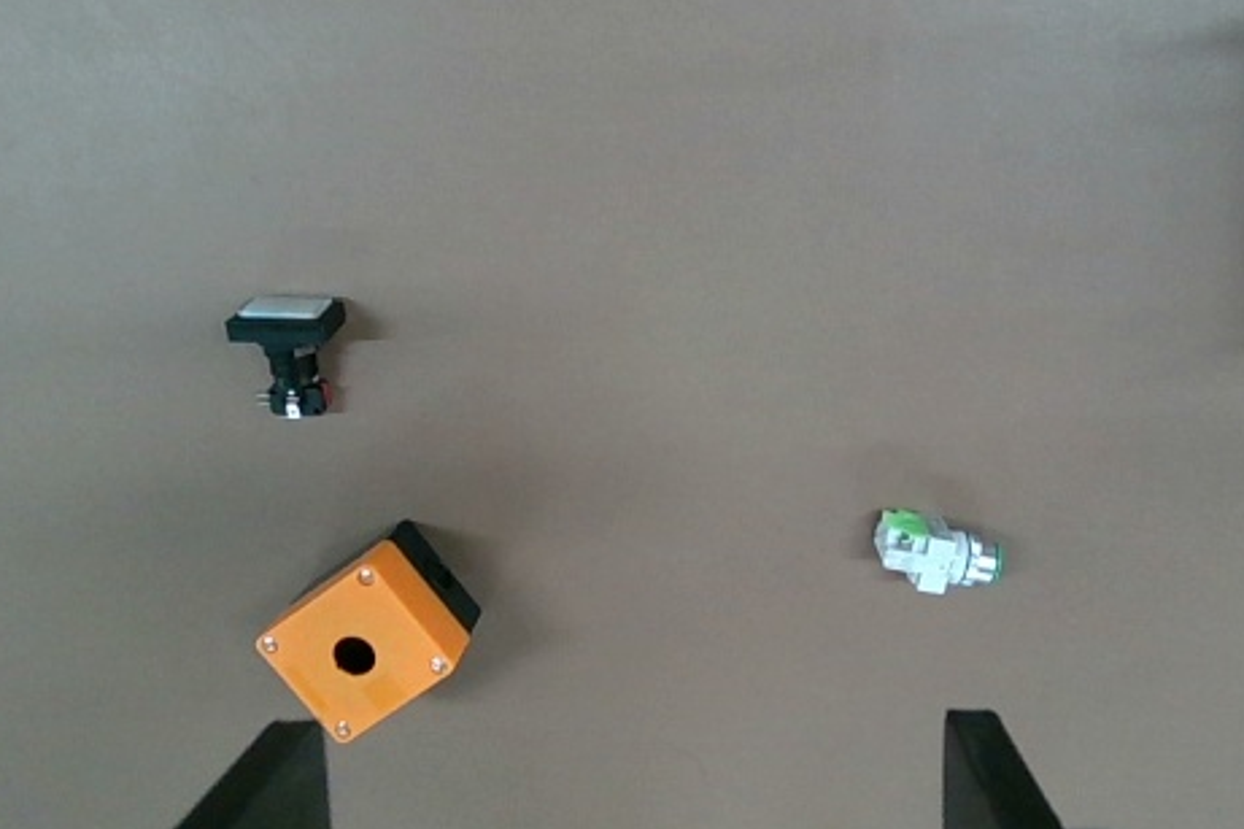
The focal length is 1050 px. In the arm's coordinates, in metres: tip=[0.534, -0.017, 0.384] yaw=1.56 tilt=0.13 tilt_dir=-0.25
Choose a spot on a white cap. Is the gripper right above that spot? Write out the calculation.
White cap: pixel (287, 309)
Going straight down, the gripper lands at: (710, 298)
Offset right in the picture ≈ -0.218 m
Offset up in the picture ≈ 0.002 m
Picture right, in the arm's axes = (cos(yaw), sin(yaw)) = (cos(1.56), sin(1.56)) = (0.011, 1.000)
Picture up, in the arm's axes = (-sin(yaw), cos(yaw)) = (-1.000, 0.011)
Move = offset right × picture right + offset up × picture up = -0.218 × (0.011, 1.000) + 0.002 × (-1.000, 0.011) = (-0.004, -0.218) m
New position = tip + move = (0.534, -0.017) + (-0.004, -0.218) = (0.530, -0.235) m
Length of the move = √((-0.004)² + (-0.218)²) = 0.218 m
Lined up (within 0.02 m)? 0.218 ≥ 0.02, so no
